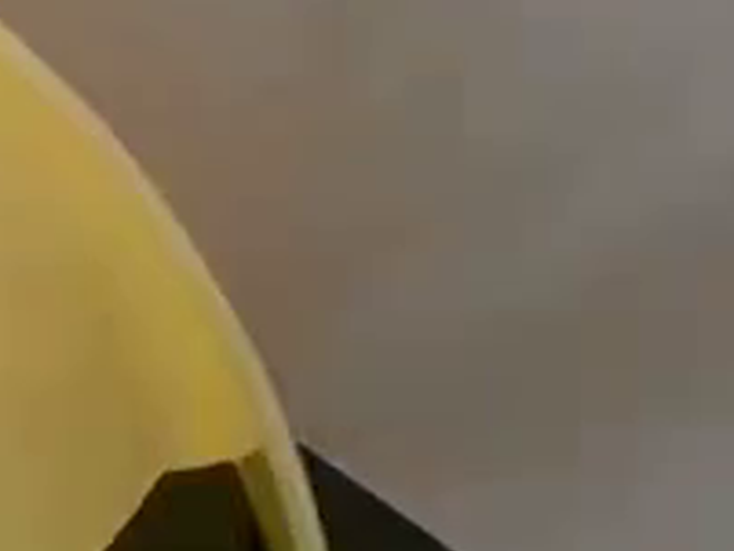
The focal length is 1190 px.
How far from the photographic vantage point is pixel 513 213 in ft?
0.358

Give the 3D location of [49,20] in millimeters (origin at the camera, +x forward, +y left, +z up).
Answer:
(105, 29, 23)

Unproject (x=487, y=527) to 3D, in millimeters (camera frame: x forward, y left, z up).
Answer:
(117, -11, -24)

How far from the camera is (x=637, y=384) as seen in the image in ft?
0.371

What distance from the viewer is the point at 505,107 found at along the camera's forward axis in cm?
10.7

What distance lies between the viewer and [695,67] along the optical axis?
106mm

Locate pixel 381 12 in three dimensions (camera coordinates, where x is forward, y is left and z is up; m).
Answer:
(0.105, -0.001, 0.023)

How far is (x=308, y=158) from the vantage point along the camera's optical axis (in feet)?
0.354

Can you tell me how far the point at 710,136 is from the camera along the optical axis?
0.108m

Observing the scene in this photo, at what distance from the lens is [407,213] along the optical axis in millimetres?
109

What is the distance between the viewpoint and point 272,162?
0.355 feet

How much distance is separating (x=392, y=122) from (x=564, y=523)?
0.041m

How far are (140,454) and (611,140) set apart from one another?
0.172 feet

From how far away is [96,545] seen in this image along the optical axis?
11.8 cm

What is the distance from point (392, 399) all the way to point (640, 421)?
0.072ft

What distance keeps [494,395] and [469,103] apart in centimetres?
2.7

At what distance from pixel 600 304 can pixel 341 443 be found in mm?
27
